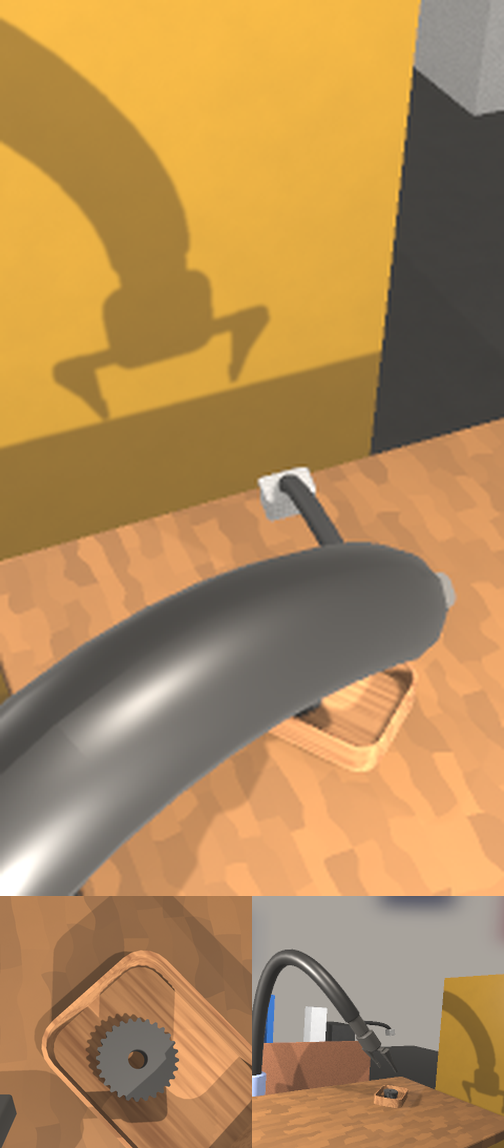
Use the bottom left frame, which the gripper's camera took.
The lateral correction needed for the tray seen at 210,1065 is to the right.
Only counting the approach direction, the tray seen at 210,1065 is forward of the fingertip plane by 9.2 centimeters.
